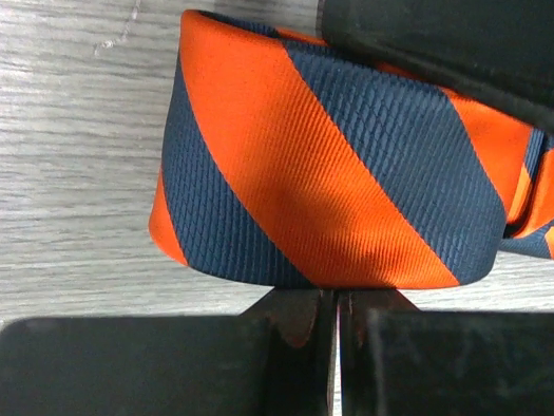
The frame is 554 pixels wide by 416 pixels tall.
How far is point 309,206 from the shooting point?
0.089 m

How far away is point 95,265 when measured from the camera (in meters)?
0.141

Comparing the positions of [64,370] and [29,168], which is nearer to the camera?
[64,370]

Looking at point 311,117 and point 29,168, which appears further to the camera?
point 29,168

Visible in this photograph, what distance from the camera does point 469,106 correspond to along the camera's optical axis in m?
0.082

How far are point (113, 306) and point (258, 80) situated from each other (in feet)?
0.318

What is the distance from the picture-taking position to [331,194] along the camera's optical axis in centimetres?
8.8

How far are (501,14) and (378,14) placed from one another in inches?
1.15

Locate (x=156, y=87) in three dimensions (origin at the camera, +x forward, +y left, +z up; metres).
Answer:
(0.121, 0.030, 0.031)

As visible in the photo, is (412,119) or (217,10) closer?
(412,119)

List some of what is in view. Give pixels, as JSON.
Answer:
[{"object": "tie", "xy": [319, 174]}]

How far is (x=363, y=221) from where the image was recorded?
91 mm

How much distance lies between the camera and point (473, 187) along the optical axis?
91 millimetres

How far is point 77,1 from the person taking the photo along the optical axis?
0.361 feet

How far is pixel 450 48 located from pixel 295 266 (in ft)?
0.171

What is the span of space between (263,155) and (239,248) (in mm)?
20

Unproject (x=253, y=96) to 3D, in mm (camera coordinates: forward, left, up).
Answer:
(83, 4, 20)

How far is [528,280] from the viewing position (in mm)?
174
